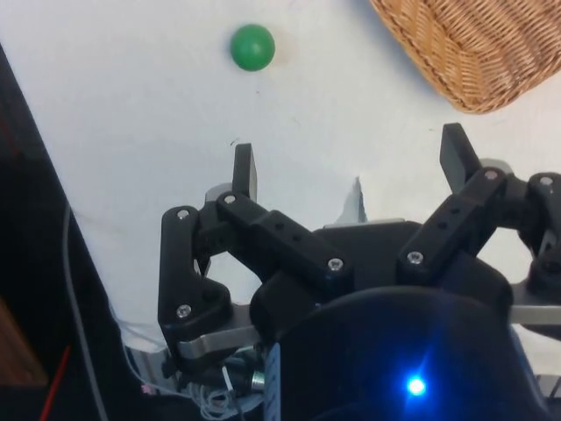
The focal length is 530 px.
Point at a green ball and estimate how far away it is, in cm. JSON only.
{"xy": [252, 44], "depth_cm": 50.7}
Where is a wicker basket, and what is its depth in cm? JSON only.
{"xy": [482, 52], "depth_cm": 52.9}
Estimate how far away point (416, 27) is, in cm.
48.2
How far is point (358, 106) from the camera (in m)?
0.589
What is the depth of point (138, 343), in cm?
90.7
